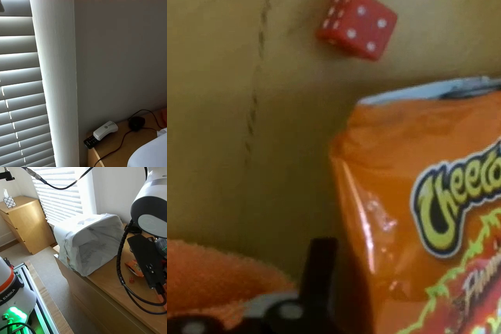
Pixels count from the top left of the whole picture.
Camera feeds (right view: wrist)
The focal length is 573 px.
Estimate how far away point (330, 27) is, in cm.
16.0
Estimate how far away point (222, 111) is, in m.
0.161
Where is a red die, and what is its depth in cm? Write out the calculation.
Position in the image: (357, 25)
Edges: (326, 11), (390, 37)
Span in pixels = √((390 − 326)² + (37 − 11)²) = 69 px
True span ≈ 1.9 cm
Distance = focal length × true span ÷ span in pixels = 573 × 1.9 ÷ 69 = 15.8 cm
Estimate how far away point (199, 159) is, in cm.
16.2
